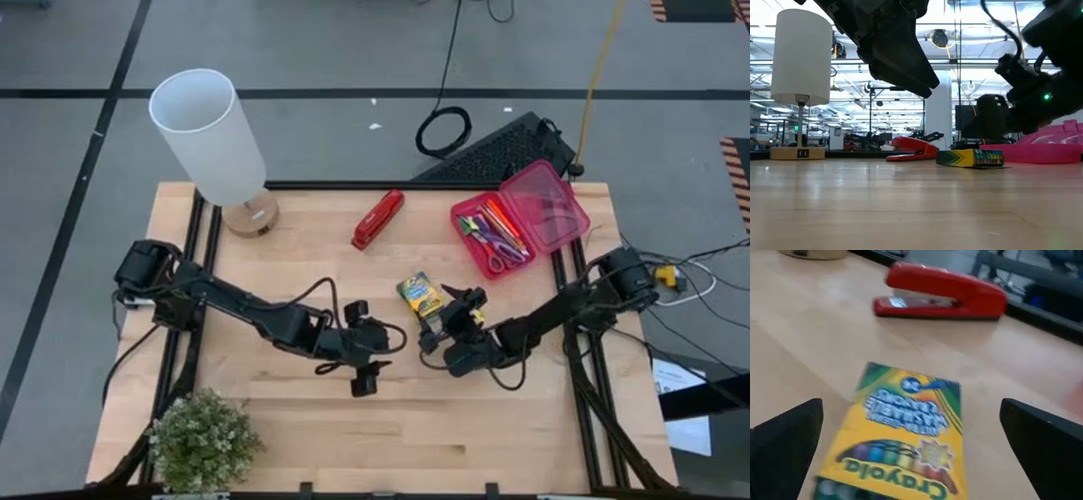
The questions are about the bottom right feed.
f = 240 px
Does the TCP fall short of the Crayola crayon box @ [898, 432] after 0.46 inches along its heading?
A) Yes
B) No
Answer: A)
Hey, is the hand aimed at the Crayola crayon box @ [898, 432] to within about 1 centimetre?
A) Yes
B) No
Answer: B)
